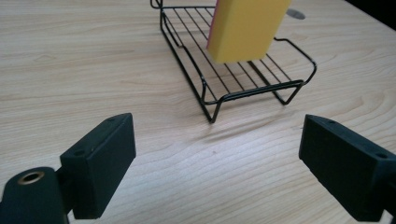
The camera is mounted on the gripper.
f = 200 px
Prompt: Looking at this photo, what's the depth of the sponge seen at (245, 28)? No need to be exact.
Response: Somewhere near 20 cm.

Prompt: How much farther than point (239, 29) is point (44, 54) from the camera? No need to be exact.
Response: Depth difference is 4 cm.

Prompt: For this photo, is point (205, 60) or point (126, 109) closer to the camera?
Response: Point (126, 109) is nearer the lens.

